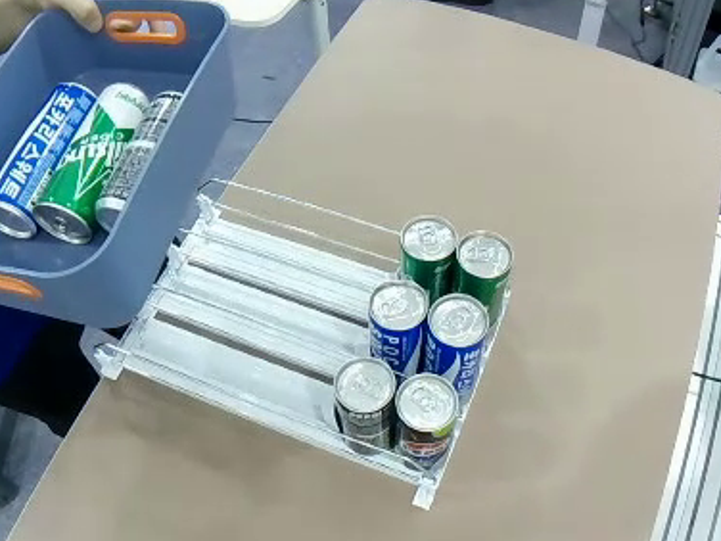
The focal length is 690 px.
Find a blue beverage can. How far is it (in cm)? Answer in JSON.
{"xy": [397, 302], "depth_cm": 58.5}
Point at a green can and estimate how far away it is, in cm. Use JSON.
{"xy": [66, 213], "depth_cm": 52.3}
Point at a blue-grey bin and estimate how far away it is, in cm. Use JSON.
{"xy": [94, 282], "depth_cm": 47.4}
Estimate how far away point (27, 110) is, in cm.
60.1
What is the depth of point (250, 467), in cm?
67.6
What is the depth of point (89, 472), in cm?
68.4
